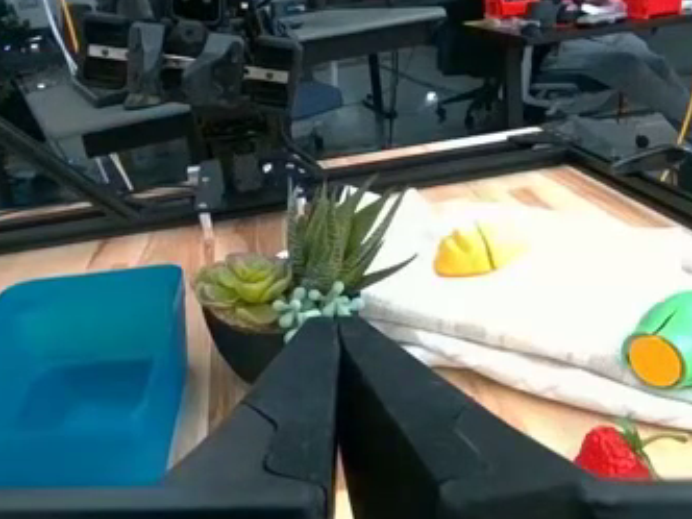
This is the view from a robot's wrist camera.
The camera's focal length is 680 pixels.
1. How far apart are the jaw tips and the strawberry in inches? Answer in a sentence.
The gap is 10.1 in.
